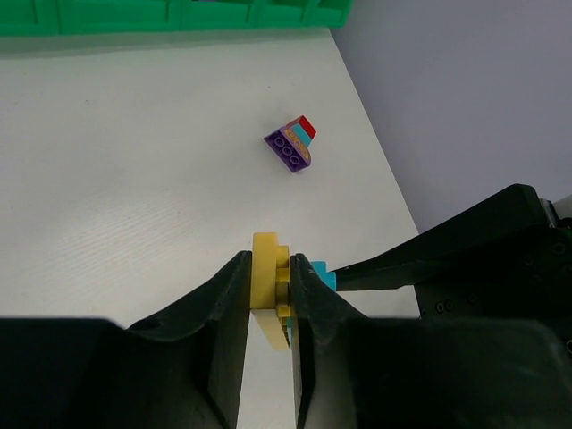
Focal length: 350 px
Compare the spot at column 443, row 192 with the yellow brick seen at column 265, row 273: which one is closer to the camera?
the yellow brick seen at column 265, row 273

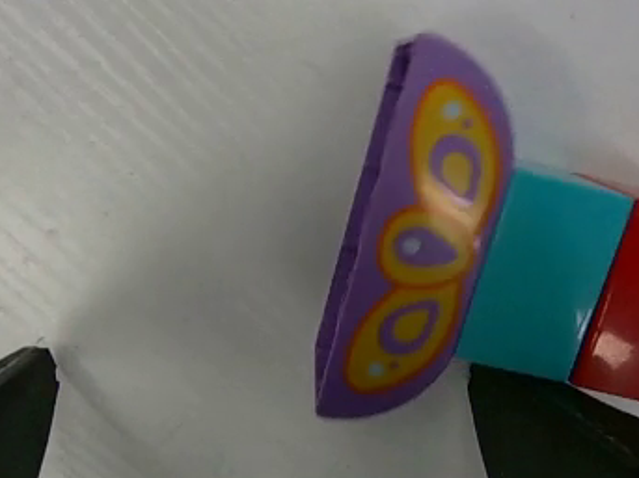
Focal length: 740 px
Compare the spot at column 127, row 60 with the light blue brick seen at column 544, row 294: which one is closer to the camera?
the light blue brick seen at column 544, row 294

